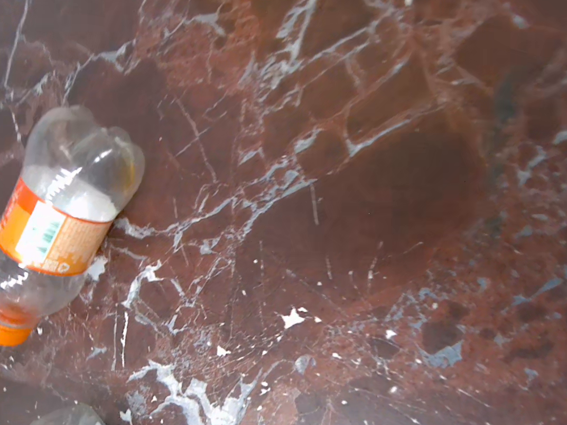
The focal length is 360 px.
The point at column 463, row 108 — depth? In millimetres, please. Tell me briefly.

In this image, the depth of the point at column 463, row 108 is roughly 174 millimetres.

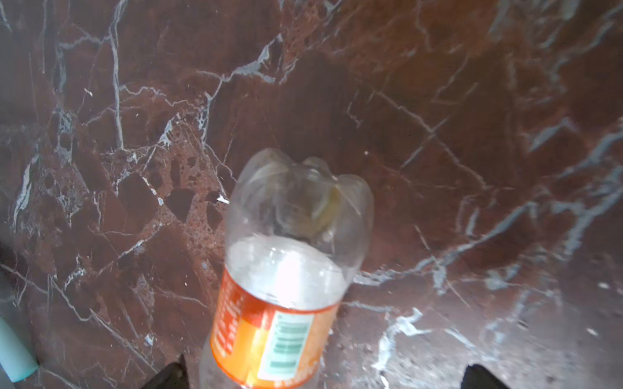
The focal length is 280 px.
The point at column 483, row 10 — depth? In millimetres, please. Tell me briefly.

In this image, the depth of the point at column 483, row 10 is roughly 116 millimetres.

